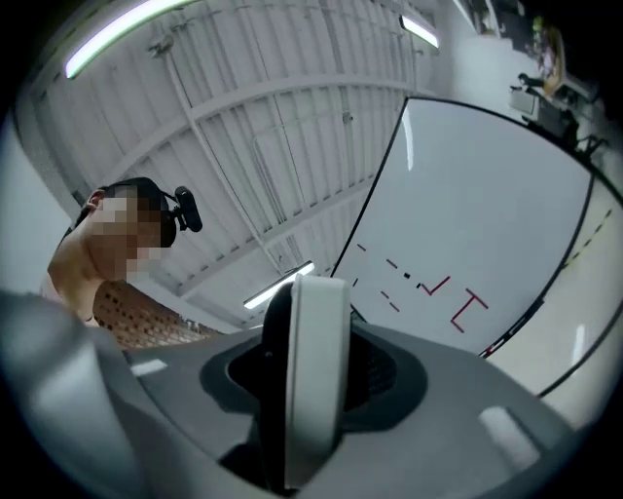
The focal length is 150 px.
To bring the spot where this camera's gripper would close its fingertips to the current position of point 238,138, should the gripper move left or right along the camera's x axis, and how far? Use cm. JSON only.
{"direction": "left", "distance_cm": 71.9}

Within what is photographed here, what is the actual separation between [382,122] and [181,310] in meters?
3.999

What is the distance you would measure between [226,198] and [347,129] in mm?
1783

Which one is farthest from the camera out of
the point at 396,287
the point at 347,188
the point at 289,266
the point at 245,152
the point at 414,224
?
the point at 289,266

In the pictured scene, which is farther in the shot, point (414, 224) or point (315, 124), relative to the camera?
point (315, 124)

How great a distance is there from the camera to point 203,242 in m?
1.552

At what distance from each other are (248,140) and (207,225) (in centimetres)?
103.0

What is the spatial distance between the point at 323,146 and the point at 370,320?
194.8 centimetres

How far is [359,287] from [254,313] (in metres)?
2.859

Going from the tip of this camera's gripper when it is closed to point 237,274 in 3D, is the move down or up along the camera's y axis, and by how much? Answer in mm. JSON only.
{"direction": "down", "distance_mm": 343}

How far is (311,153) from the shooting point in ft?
5.371

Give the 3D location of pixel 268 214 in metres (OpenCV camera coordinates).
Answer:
(-0.585, -0.439, 1.840)

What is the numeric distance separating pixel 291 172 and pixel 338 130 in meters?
0.854

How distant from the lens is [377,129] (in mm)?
1849

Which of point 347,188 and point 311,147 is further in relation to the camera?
point 347,188

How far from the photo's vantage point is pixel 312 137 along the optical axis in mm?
1521

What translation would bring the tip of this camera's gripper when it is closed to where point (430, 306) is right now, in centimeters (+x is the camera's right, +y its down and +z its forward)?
(52.5, 20.2, 41.5)

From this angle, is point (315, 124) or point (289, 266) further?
point (289, 266)

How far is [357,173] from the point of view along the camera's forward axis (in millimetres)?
2209

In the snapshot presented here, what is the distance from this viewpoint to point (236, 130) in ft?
3.573

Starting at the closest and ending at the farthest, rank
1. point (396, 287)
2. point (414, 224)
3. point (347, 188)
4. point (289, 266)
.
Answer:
1. point (414, 224)
2. point (396, 287)
3. point (347, 188)
4. point (289, 266)

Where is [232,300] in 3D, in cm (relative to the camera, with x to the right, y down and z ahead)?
(-144.3, 92.7, 234.8)

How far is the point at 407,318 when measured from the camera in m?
0.607

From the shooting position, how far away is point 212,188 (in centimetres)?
129.7

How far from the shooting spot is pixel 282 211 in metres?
1.928

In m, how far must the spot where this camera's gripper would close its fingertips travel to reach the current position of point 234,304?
2.905

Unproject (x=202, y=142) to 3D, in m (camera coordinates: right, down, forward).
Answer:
(-0.883, -0.848, 0.859)
